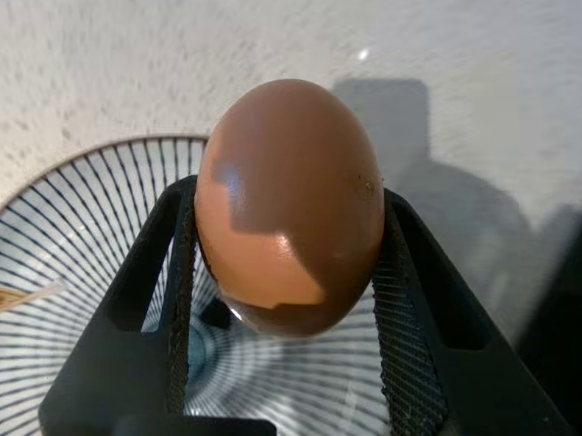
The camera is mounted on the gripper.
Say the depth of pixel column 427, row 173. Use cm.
23.9cm, roughly.

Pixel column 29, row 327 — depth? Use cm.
It's about 18.8cm away.

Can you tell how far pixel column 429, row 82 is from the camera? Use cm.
Estimated at 24.5cm.

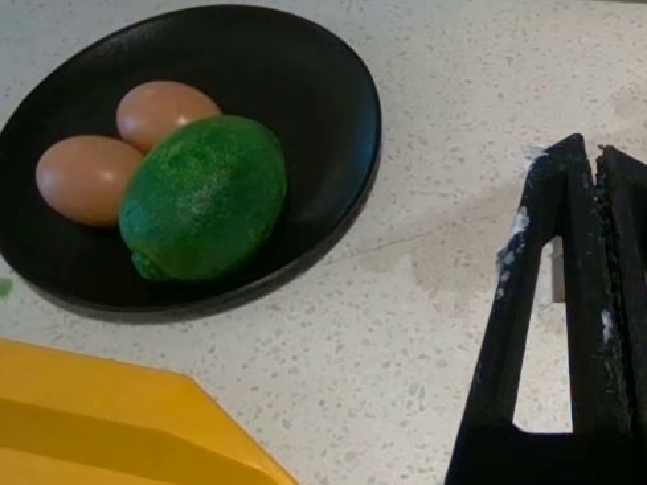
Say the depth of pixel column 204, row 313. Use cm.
43.9cm, roughly.

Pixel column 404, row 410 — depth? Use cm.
It's about 38.8cm away.

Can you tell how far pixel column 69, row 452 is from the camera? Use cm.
Estimated at 40.6cm.

